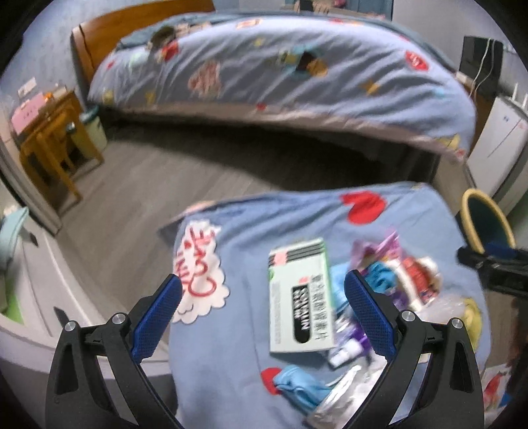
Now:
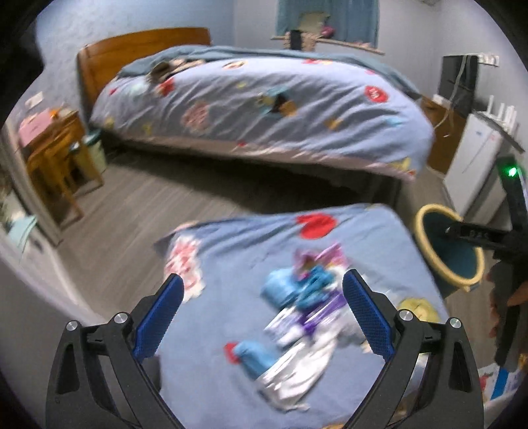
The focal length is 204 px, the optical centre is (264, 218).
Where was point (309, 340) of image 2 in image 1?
[366, 359]
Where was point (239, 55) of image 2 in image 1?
[249, 16]
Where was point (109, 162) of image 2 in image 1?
[110, 139]
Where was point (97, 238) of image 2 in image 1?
[98, 222]
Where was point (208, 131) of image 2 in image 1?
[220, 94]
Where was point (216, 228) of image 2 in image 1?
[239, 210]
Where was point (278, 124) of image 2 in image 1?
[305, 85]
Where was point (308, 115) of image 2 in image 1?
[340, 77]
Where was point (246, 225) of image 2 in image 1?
[279, 205]
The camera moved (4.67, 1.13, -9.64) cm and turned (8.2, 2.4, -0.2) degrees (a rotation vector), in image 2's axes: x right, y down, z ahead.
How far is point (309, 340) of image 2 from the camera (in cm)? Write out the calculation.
Same point in image 1: (366, 359)
Lens distortion: too large to triangulate
Depth ≈ 24.6 cm
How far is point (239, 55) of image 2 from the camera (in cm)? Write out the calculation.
Same point in image 1: (249, 16)
Lens distortion: too large to triangulate
Depth ≈ 77.5 cm
